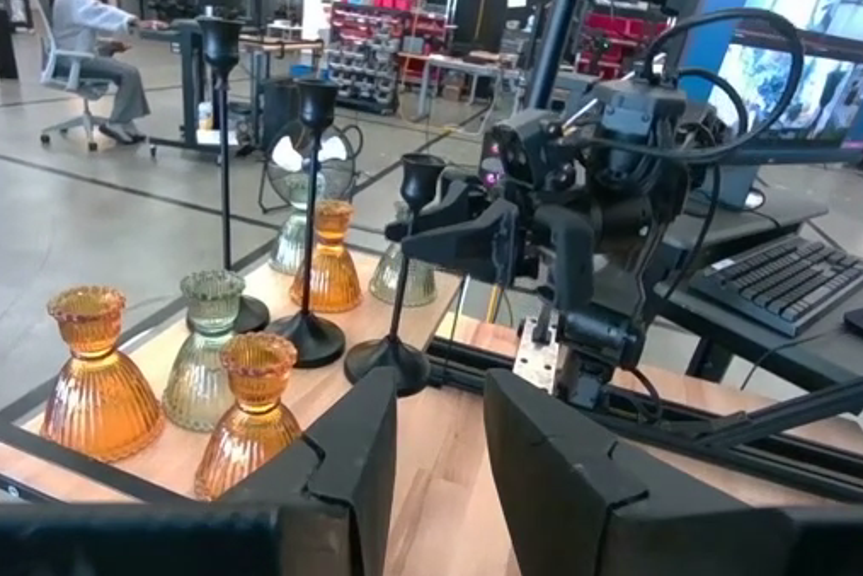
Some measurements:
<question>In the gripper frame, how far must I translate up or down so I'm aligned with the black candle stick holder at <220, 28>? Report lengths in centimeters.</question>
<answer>9.8 cm up</answer>
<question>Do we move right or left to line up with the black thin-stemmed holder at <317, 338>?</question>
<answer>left</answer>
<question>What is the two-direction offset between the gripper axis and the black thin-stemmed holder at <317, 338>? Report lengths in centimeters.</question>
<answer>7.2 cm to the left, 12.9 cm down</answer>
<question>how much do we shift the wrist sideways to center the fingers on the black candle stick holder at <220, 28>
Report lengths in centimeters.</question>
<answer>12.7 cm to the left</answer>
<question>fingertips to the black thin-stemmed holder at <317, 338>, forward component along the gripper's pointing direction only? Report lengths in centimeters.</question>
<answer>31.0 cm</answer>
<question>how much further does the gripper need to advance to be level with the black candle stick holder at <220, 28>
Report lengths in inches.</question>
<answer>12.2 in</answer>
